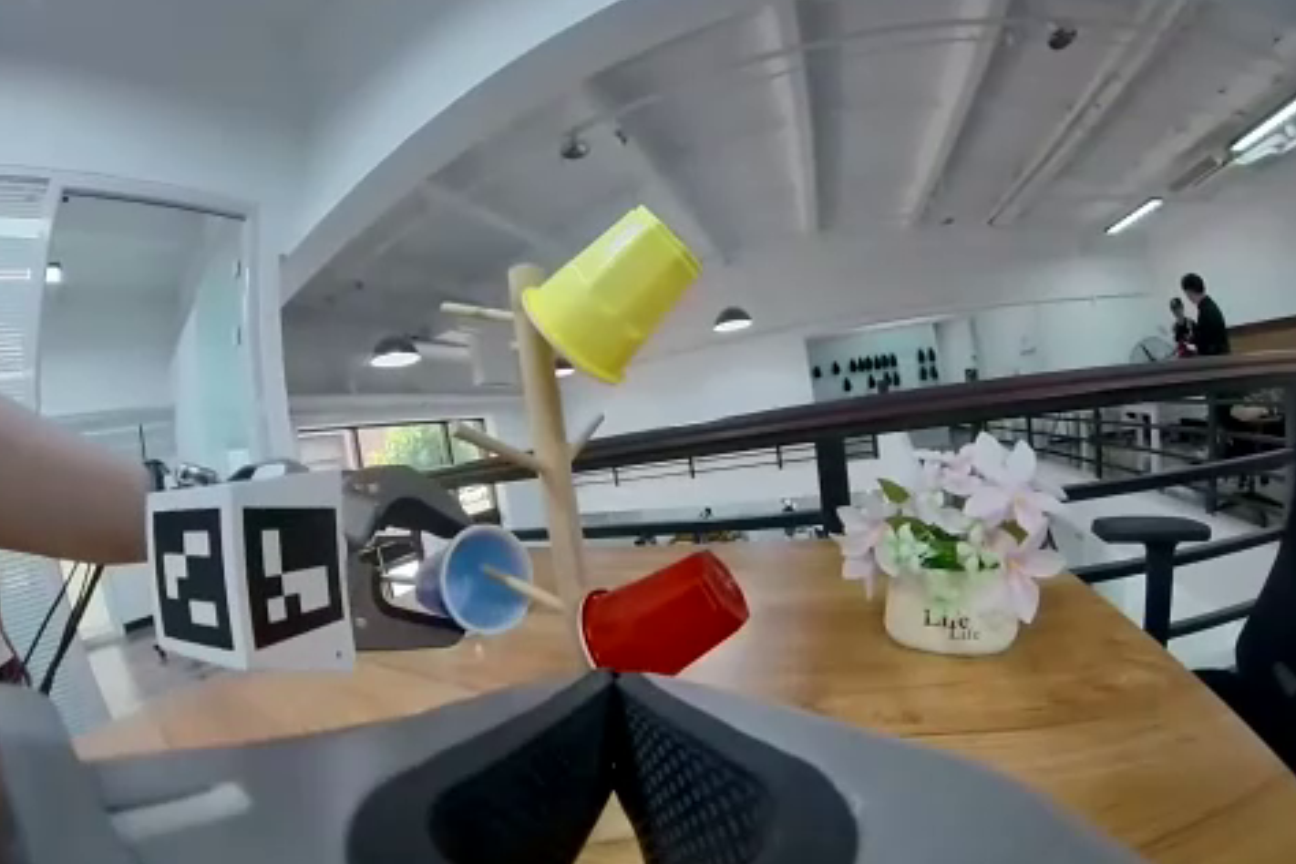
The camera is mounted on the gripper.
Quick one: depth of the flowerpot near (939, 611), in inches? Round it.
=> It's 11 inches away.
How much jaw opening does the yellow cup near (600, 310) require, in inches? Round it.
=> 2 inches, roughly.
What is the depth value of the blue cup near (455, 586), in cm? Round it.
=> About 26 centimeters from the camera.
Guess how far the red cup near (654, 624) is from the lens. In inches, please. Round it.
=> Its depth is about 8 inches.
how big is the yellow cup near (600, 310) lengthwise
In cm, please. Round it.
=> Probably 8 centimeters.
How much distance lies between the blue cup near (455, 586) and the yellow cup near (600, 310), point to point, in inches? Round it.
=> That's roughly 8 inches.
